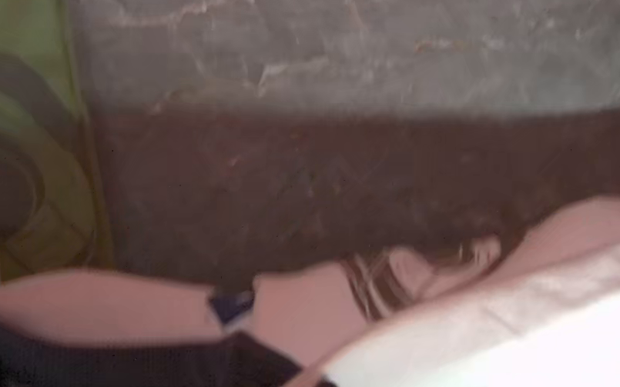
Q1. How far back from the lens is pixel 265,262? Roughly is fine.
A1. 0.21 m

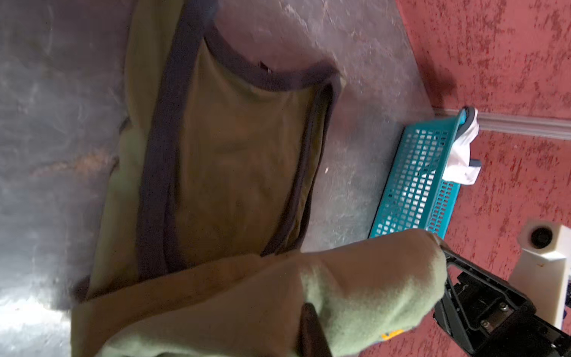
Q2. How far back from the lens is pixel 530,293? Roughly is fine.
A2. 0.23 m

